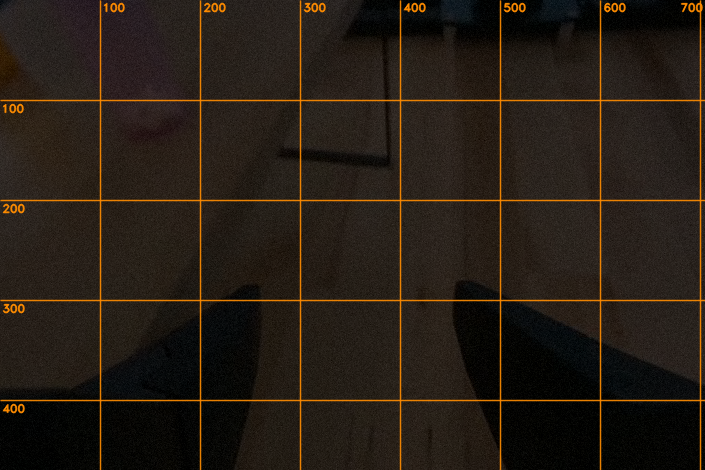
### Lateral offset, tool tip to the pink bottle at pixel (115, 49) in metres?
left: 0.066

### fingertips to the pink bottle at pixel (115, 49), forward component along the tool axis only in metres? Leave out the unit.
0.036

